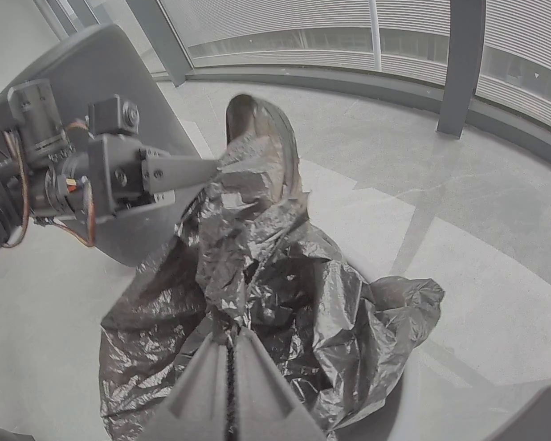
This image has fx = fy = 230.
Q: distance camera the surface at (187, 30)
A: 0.978 m.
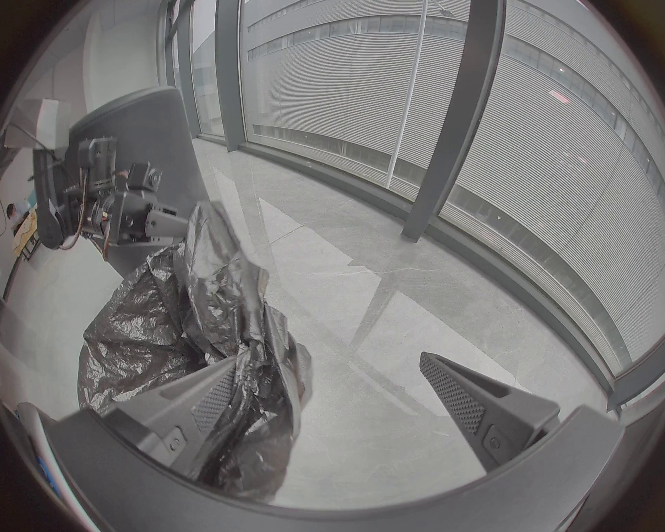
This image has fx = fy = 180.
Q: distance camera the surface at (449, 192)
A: 0.530 m.
